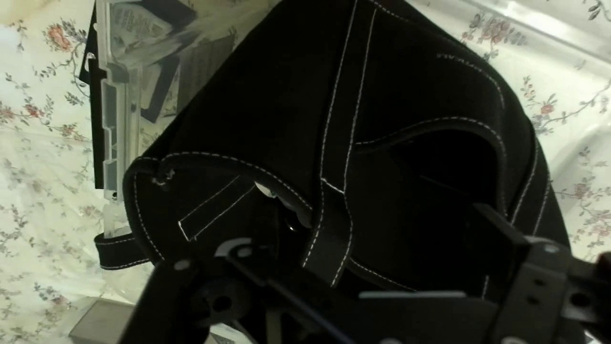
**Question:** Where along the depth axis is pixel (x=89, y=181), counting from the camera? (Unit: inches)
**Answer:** 25.3 in

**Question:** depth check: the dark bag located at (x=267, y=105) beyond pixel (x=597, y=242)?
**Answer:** no

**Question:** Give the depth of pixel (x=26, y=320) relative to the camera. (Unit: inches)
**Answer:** 35.0 in

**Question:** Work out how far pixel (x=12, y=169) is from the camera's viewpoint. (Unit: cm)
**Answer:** 64.7 cm

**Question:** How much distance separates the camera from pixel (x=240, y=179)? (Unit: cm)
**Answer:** 38.9 cm

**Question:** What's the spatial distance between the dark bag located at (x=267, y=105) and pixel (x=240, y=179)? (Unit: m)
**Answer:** 0.141 m

